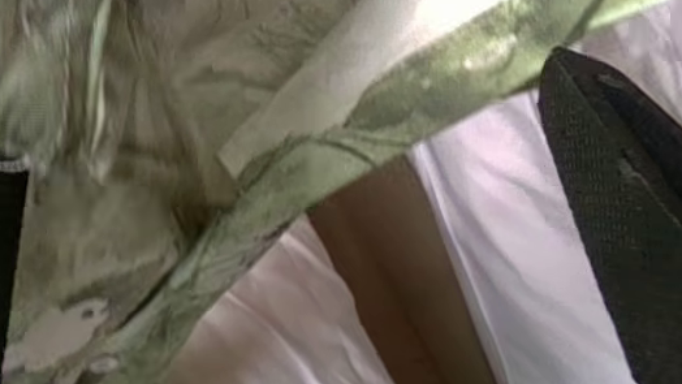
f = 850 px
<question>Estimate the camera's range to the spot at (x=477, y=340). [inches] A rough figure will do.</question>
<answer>Around 55 inches</answer>
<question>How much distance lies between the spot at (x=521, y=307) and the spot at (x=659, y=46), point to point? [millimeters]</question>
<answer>Around 599 millimeters</answer>
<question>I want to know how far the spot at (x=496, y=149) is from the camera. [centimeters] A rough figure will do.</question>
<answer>Around 135 centimeters</answer>
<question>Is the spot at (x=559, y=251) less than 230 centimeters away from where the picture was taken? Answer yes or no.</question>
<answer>Yes</answer>
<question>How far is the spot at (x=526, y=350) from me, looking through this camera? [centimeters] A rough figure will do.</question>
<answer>Around 136 centimeters</answer>
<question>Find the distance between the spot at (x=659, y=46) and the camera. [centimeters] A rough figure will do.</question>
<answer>Around 162 centimeters</answer>
